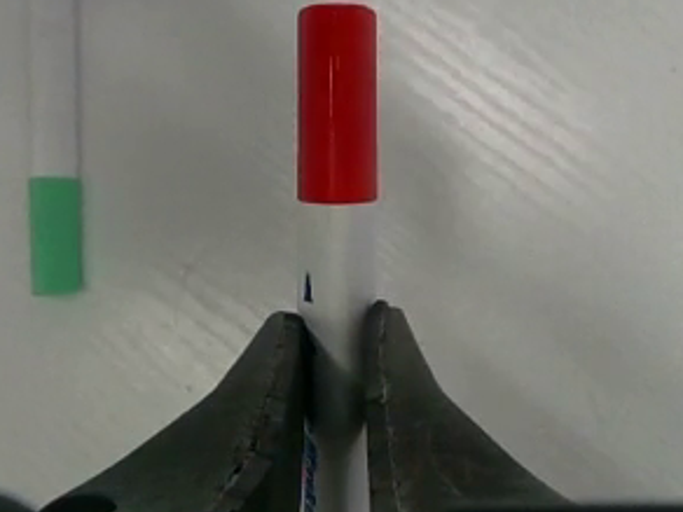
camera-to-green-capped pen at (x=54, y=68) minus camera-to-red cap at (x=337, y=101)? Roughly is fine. ~98 millimetres
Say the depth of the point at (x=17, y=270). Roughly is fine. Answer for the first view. ~241 millimetres
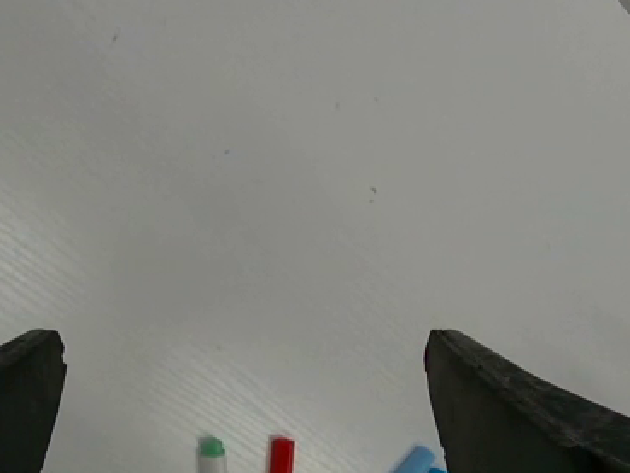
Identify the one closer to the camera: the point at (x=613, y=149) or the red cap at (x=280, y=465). the red cap at (x=280, y=465)
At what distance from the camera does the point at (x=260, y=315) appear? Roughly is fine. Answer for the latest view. ~361 millimetres
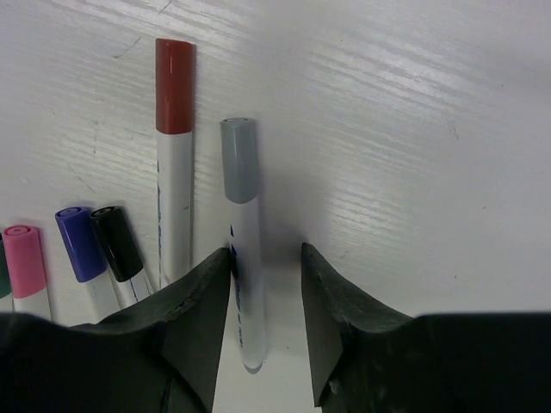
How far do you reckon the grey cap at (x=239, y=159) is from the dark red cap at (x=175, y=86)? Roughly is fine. ~33 millimetres
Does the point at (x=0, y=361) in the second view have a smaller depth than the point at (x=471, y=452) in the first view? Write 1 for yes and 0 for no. 0
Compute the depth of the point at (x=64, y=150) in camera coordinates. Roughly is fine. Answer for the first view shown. ~236 millimetres
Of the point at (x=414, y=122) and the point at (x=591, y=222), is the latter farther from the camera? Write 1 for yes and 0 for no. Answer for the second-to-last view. 1
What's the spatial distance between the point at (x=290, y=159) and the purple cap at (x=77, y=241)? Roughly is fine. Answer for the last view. ~92 millimetres
